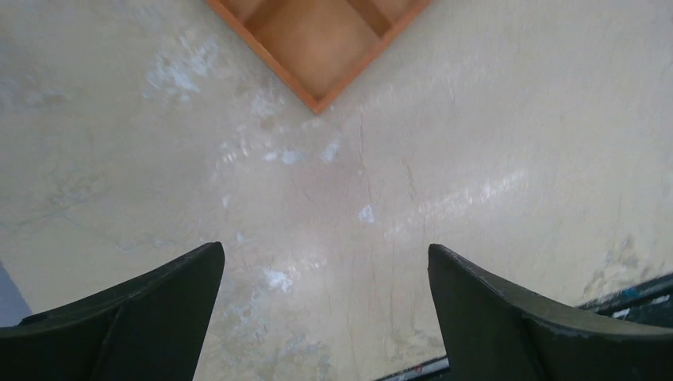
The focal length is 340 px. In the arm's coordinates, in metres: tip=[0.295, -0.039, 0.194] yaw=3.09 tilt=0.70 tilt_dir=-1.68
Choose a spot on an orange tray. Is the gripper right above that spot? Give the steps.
Orange tray: at (316, 39)
Spot straight below the gripper: (323, 191)
Error right in the picture ≈ -0.006 m
Error up in the picture ≈ 0.135 m
Picture right, in the arm's axes = (cos(yaw), sin(yaw)) = (cos(3.09), sin(3.09)) = (-0.999, 0.052)
Picture up, in the arm's axes = (-sin(yaw), cos(yaw)) = (-0.052, -0.999)
Move = error right · picture right + error up · picture up = -0.006 · (-0.999, 0.052) + 0.135 · (-0.052, -0.999) = (-0.001, -0.135) m
New position = tip + move = (0.295, -0.039) + (-0.001, -0.135) = (0.294, -0.174) m
Distance to move = √((-0.001)² + (-0.135)²) = 0.135 m
Lined up (within 0.02 m)? 0.135 ≥ 0.02, so no
